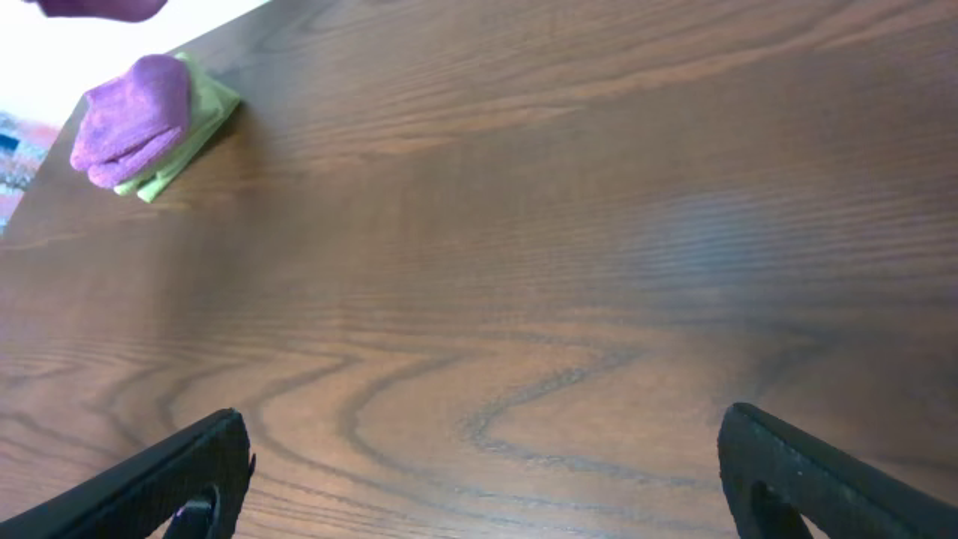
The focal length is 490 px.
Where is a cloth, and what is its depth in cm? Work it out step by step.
Location: (135, 125)
Edge pixels: (71, 158), (189, 85)
Span in the image = √((189 − 71)² + (158 − 85)²) = 139 px
Physical span ≈ 15.5 cm
Depth = focal length × physical span / span in the image = 490 × 15.5 / 139 = 54.6 cm
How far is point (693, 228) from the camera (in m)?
0.274
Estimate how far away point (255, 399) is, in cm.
37.1
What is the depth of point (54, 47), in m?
0.852
